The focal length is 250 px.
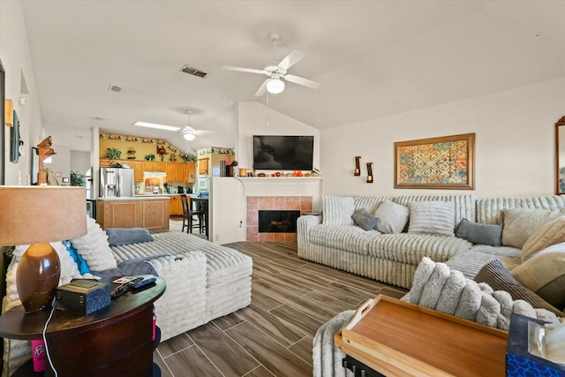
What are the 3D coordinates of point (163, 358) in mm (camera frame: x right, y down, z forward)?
(-825, 1183, 1767)

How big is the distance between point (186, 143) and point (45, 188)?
801 centimetres

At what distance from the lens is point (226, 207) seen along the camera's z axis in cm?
505

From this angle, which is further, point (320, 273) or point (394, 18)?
point (320, 273)

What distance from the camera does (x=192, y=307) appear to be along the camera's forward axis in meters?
2.04

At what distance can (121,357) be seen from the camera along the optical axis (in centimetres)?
114

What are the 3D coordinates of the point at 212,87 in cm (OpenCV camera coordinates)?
(-122, -175, 442)

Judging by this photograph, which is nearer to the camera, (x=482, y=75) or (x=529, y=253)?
(x=529, y=253)

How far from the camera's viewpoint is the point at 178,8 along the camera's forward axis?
7.97 ft

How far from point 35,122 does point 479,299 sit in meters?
5.95

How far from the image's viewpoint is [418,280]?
1.03 metres

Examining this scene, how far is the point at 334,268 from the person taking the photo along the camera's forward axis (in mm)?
3611

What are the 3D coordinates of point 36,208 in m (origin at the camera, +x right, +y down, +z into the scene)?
(-0.96, 0.08, 1.00)

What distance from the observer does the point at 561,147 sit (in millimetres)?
2879

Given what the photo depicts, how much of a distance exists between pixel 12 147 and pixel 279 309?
2.46m

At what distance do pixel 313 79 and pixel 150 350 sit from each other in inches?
152

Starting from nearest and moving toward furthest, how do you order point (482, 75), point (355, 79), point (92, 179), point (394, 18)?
point (394, 18), point (482, 75), point (355, 79), point (92, 179)

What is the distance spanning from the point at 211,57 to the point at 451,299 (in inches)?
143

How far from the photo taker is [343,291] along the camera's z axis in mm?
2830

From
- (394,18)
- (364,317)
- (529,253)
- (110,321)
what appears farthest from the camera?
(394,18)

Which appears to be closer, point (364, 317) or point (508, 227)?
point (364, 317)

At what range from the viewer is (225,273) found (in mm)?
2250

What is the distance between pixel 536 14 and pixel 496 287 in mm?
2530
